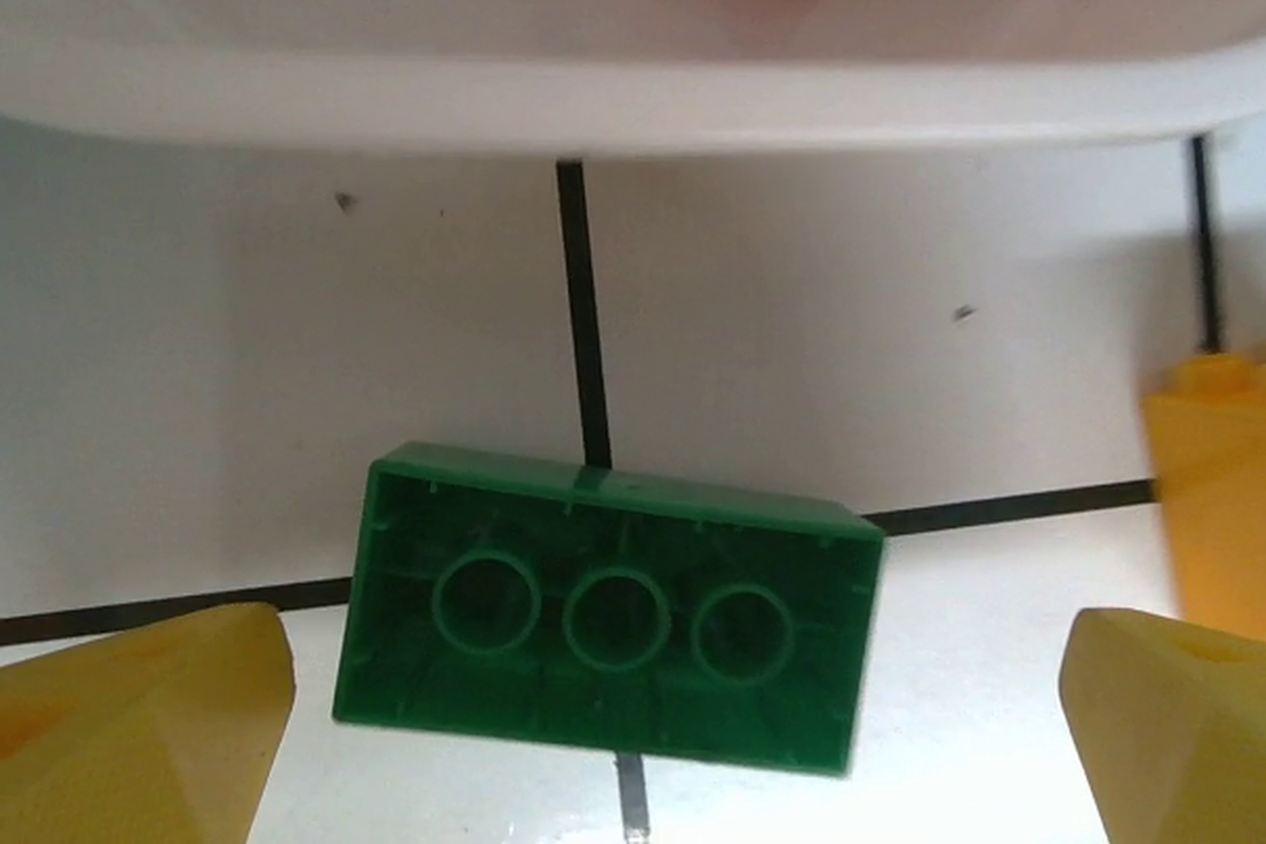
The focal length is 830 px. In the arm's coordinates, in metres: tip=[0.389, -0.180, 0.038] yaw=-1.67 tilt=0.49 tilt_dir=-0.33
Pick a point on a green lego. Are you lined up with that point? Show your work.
Green lego: at (606, 613)
Going straight down, the gripper lands at: (666, 620)
Gap right in the picture ~ -0.008 m
Gap up in the picture ~ 0.000 m
Picture right, in the arm's axes = (cos(yaw), sin(yaw)) = (cos(-1.67), sin(-1.67)) = (-0.099, -0.995)
Picture up, in the arm's axes = (-sin(yaw), cos(yaw)) = (0.995, -0.099)
Move = gap right * picture right + gap up * picture up = -0.008 * (-0.099, -0.995) + 0.000 * (0.995, -0.099) = (0.001, 0.008) m
Target = tip + move = (0.389, -0.180) + (0.001, 0.008) = (0.390, -0.172) m
Length of the move = sqrt(0.001**2 + 0.008**2) = 0.008 m
Lined up (within 0.02 m)? 0.008 < 0.02, so yes
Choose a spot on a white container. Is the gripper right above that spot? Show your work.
White container: at (627, 72)
Going straight down, the gripper lands at: (666, 620)
Gap right in the picture ~ -0.008 m
Gap up in the picture ~ 0.053 m
Picture right, in the arm's axes = (cos(yaw), sin(yaw)) = (cos(-1.67), sin(-1.67)) = (-0.099, -0.995)
Picture up, in the arm's axes = (-sin(yaw), cos(yaw)) = (0.995, -0.099)
Move = gap right * picture right + gap up * picture up = -0.008 * (-0.099, -0.995) + 0.053 * (0.995, -0.099) = (0.054, 0.003) m
Target = tip + move = (0.389, -0.180) + (0.054, 0.003) = (0.443, -0.177) m
Length of the move = sqrt(0.054**2 + 0.003**2) = 0.054 m
Lined up (within 0.02 m)? 0.054 >= 0.02, so no
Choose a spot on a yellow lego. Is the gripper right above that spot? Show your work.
Yellow lego: at (1256, 469)
Going straight down, the gripper lands at: (666, 620)
Gap right in the picture ~ 0.079 m
Gap up in the picture ~ 0.019 m
Picture right, in the arm's axes = (cos(yaw), sin(yaw)) = (cos(-1.67), sin(-1.67)) = (-0.099, -0.995)
Picture up, in the arm's axes = (-sin(yaw), cos(yaw)) = (0.995, -0.099)
Move = gap right * picture right + gap up * picture up = 0.079 * (-0.099, -0.995) + 0.019 * (0.995, -0.099) = (0.011, -0.080) m
Target = tip + move = (0.389, -0.180) + (0.011, -0.080) = (0.400, -0.260) m
Length of the move = sqrt(0.011**2 + (-0.080)**2) = 0.081 m
Lined up (within 0.02 m)? 0.081 >= 0.02, so no
